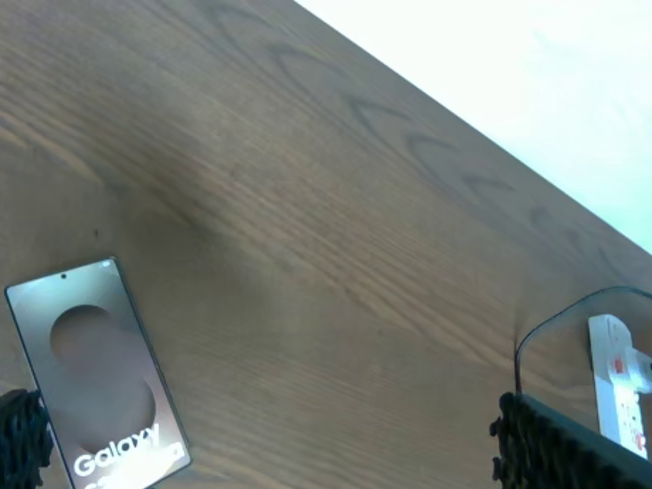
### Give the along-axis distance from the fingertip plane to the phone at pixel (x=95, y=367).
Close to 17.9 centimeters.

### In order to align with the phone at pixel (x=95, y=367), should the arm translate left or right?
left

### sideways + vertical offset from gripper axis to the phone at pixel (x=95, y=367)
Move the gripper 12.8 centimeters to the left and 13.6 centimeters down.

